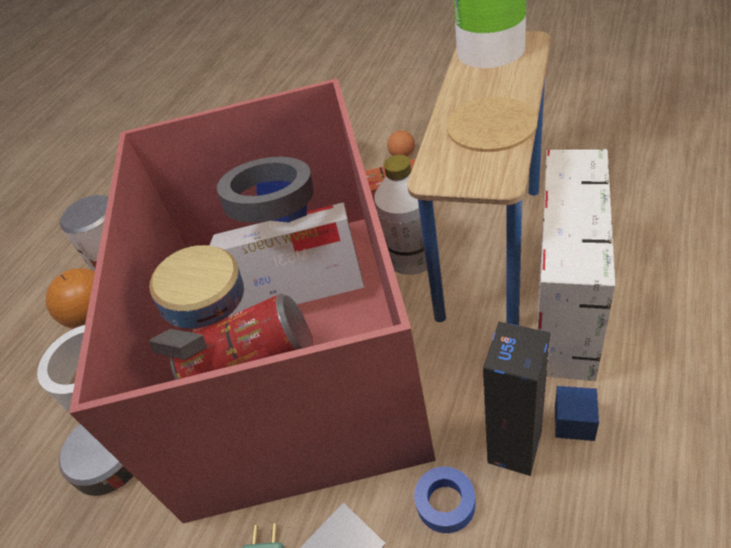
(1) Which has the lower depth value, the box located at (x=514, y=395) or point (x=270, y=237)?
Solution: The box located at (x=514, y=395)
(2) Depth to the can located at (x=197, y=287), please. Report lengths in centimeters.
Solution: About 57.2cm
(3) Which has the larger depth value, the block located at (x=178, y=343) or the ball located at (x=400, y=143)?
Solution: The ball
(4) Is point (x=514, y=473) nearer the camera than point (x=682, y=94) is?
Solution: Yes
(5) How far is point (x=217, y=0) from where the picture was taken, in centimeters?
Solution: About 149.4cm
